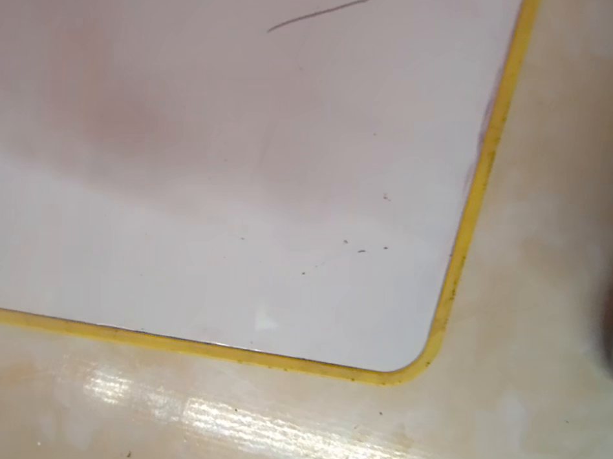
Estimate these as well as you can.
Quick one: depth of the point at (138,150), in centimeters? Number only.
15.3
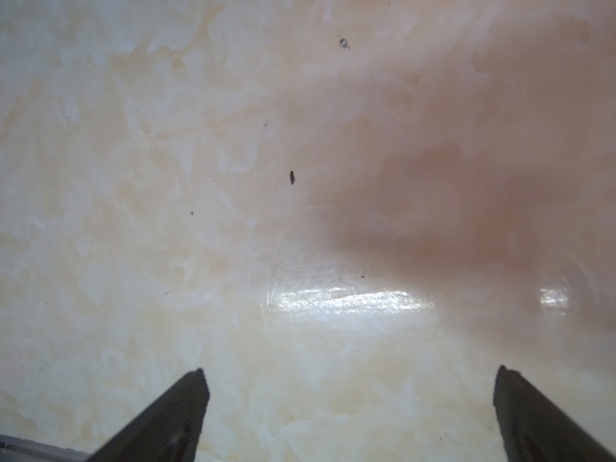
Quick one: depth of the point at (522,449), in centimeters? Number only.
7.6
